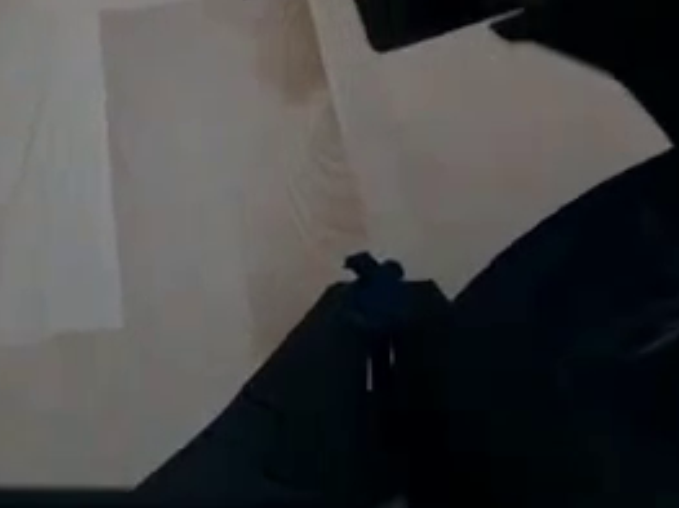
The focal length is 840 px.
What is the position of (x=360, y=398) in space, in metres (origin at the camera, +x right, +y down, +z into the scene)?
(0.002, 0.013, 0.078)

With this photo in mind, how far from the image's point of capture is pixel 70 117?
11.95 inches

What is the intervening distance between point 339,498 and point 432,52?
285 millimetres

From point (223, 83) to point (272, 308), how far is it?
0.302 feet

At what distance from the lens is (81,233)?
0.285 m

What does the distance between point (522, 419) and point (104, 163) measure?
0.825ft

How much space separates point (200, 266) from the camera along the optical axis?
0.932 feet

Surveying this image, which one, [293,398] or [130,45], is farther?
[130,45]

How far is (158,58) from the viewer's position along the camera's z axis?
0.317m

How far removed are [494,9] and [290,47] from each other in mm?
161

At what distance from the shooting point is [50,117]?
0.994 ft

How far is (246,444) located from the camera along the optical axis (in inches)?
2.59

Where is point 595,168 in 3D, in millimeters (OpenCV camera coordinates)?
(93, -32, 311)

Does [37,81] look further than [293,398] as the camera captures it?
Yes

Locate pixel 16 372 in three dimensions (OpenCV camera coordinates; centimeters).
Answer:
(-10.3, 3.7, 26.5)

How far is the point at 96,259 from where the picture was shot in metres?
0.282

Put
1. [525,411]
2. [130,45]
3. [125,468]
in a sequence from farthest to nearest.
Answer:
1. [130,45]
2. [125,468]
3. [525,411]

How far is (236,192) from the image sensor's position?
296 millimetres

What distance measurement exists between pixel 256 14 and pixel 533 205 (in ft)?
0.429

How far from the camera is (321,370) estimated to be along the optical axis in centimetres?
7.9

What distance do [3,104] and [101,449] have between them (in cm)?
13.5

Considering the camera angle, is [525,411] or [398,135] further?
[398,135]

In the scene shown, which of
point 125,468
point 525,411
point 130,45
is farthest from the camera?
point 130,45
